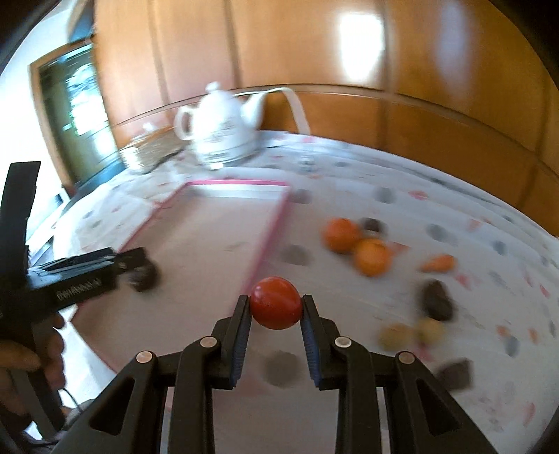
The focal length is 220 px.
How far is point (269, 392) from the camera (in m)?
0.14
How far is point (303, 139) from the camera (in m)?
0.44
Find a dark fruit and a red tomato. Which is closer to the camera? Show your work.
Dark fruit: at (437, 300), depth ≈ 15.3 cm
Red tomato: at (276, 303), depth ≈ 10.4 cm
Depths: 10.4 < 15.3
Closer to the camera: red tomato
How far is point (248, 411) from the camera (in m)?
0.13
